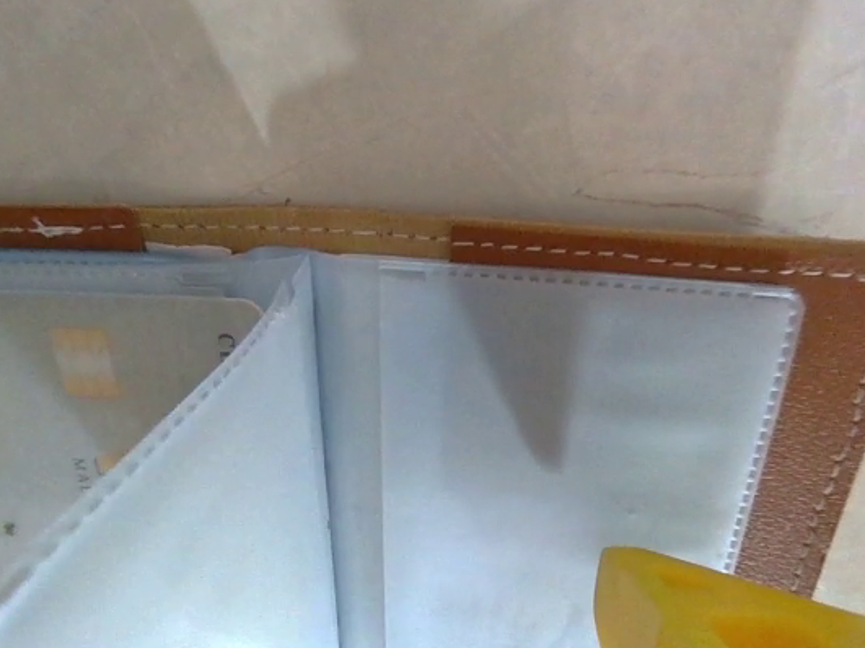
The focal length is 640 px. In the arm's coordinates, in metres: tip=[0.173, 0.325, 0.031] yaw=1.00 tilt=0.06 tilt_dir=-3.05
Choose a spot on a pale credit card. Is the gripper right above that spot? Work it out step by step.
Pale credit card: at (70, 388)
Going straight down, the gripper lands at: (433, 514)
Offset right in the image ~ -0.057 m
Offset up in the image ~ 0.024 m
Image right, in the arm's axes = (cos(yaw), sin(yaw)) = (cos(1.00), sin(1.00)) = (0.540, 0.841)
Image up, in the arm's axes = (-sin(yaw), cos(yaw)) = (-0.841, 0.540)
Move = offset right * image right + offset up * image up = -0.057 * (0.540, 0.841) + 0.024 * (-0.841, 0.540) = (-0.051, -0.035) m
New position = tip + move = (0.173, 0.325) + (-0.051, -0.035) = (0.122, 0.290) m
Distance to move = sqrt((-0.051)**2 + (-0.035)**2) = 0.062 m
Lined up (within 0.02 m)? 0.062 >= 0.02, so no
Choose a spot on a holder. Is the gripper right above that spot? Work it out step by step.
Holder: at (836, 437)
Going straight down, the gripper lands at: (433, 514)
Offset right in the image ~ 0.063 m
Offset up in the image ~ 0.014 m
Image right, in the arm's axes = (cos(yaw), sin(yaw)) = (cos(1.00), sin(1.00)) = (0.540, 0.841)
Image up, in the arm's axes = (-sin(yaw), cos(yaw)) = (-0.841, 0.540)
Move = offset right * image right + offset up * image up = 0.063 * (0.540, 0.841) + 0.014 * (-0.841, 0.540) = (0.022, 0.061) m
New position = tip + move = (0.173, 0.325) + (0.022, 0.061) = (0.195, 0.386) m
Distance to move = sqrt(0.022**2 + 0.061**2) = 0.065 m
Lined up (within 0.02 m)? 0.065 >= 0.02, so no
